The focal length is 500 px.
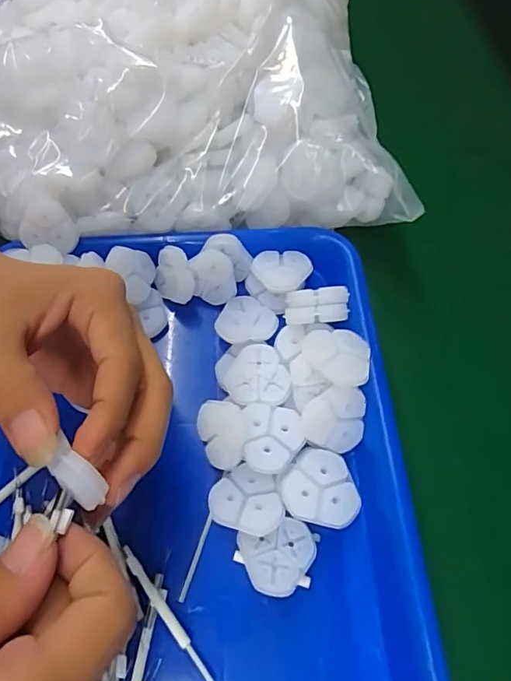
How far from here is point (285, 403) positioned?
0.925ft

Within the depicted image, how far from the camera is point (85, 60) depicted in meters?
0.29

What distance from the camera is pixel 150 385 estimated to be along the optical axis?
217mm

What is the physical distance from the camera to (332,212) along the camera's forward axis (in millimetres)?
323

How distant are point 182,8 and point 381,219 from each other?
20.4 centimetres

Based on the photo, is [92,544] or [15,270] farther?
[15,270]

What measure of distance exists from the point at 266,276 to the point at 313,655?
19.8cm

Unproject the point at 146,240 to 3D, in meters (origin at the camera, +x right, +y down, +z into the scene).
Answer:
(-0.072, -0.066, 0.319)

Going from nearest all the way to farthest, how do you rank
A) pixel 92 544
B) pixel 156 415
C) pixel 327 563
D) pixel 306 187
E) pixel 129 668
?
pixel 92 544
pixel 156 415
pixel 129 668
pixel 327 563
pixel 306 187

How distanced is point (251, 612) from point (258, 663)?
0.02 m

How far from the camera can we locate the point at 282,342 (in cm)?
29.8

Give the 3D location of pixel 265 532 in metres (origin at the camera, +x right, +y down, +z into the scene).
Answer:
(0.004, 0.094, 0.256)

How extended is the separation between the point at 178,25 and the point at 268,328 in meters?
0.22

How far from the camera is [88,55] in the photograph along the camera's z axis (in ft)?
0.96

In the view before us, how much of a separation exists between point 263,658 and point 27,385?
17.3cm

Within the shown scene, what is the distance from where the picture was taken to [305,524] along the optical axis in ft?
0.87

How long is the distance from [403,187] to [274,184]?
0.264 ft

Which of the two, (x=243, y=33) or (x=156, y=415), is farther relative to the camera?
(x=243, y=33)

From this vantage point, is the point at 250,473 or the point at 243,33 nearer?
the point at 250,473

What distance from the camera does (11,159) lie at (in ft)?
1.02

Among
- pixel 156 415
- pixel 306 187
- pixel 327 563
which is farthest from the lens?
pixel 306 187

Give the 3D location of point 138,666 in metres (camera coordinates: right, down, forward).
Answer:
(-0.055, 0.148, 0.238)

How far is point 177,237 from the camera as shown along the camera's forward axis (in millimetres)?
321
